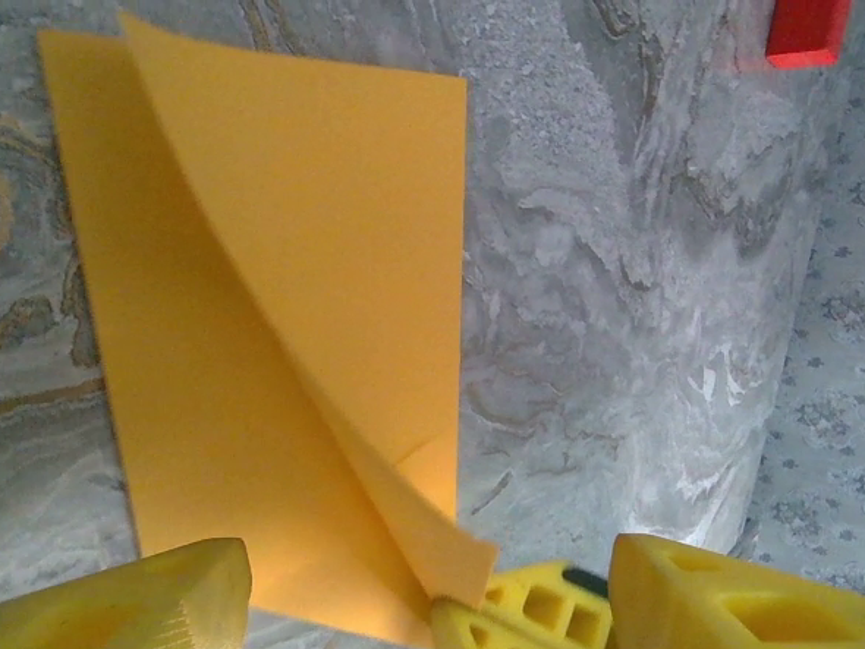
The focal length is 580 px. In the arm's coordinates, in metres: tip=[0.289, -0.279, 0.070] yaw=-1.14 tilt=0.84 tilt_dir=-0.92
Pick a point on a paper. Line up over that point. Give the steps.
Paper: pixel (267, 201)
Spot straight below the gripper: (246, 462)
Error right in the image ≈ 0.009 m
Error up in the image ≈ 0.056 m
Image right, in the arm's axes = (cos(yaw), sin(yaw)) = (cos(-1.14), sin(-1.14)) = (0.418, -0.909)
Image up, in the arm's axes = (-sin(yaw), cos(yaw)) = (0.909, 0.418)
Move = error right * image right + error up * image up = 0.009 * (0.418, -0.909) + 0.056 * (0.909, 0.418) = (0.055, 0.015) m
New position = tip + move = (0.289, -0.279) + (0.055, 0.015) = (0.344, -0.264) m
Length of the move = sqrt(0.055^2 + 0.015^2) = 0.057 m
Lined up already (within 0.02 m)? 0.057 >= 0.02, so no
